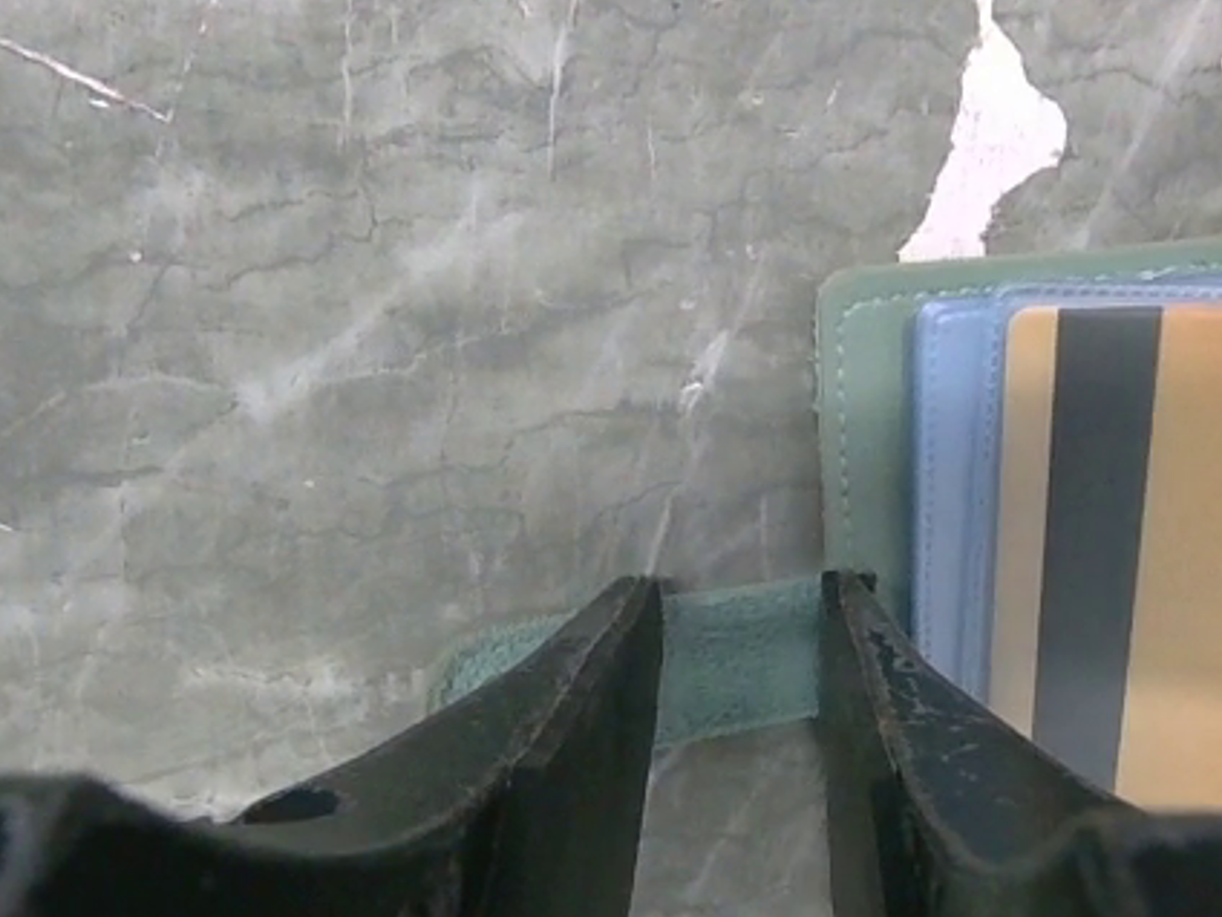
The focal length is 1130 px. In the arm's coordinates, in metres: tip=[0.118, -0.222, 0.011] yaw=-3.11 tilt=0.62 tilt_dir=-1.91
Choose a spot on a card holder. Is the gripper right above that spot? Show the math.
Card holder: pixel (868, 431)
Where the gripper would land: (777, 586)
Gap right in the image ~ 0.012 m
Gap up in the image ~ 0.023 m
Image right, in the arm's axes = (cos(yaw), sin(yaw)) = (cos(-3.11), sin(-3.11)) = (-1.000, -0.032)
Image up, in the arm's axes = (-sin(yaw), cos(yaw)) = (0.032, -1.000)
Move = gap right * image right + gap up * image up = 0.012 * (-1.000, -0.032) + 0.023 * (0.032, -1.000) = (-0.011, -0.023) m
New position = tip + move = (0.118, -0.222) + (-0.011, -0.023) = (0.107, -0.245) m
Distance to move = sqrt((-0.011)**2 + (-0.023)**2) = 0.025 m
Lined up (within 0.02 m)? 0.025 >= 0.02, so no
